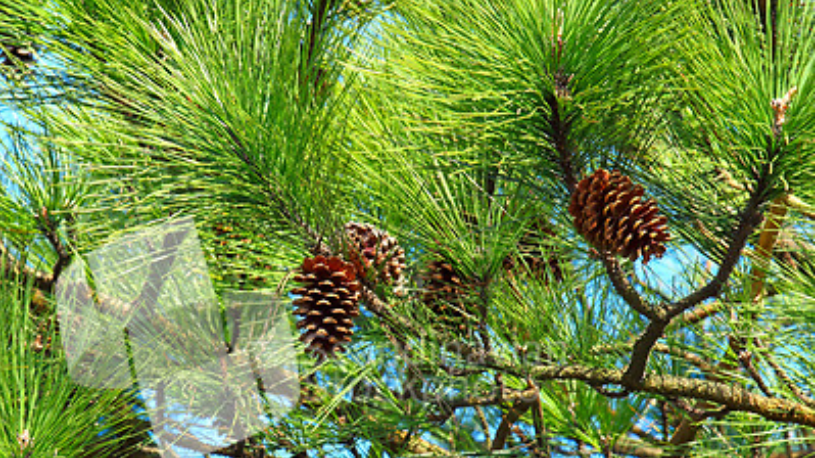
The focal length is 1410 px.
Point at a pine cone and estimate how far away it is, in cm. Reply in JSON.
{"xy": [325, 303], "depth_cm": 123.4}
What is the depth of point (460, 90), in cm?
126.6
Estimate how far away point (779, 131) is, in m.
1.148
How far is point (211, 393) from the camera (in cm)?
155.2
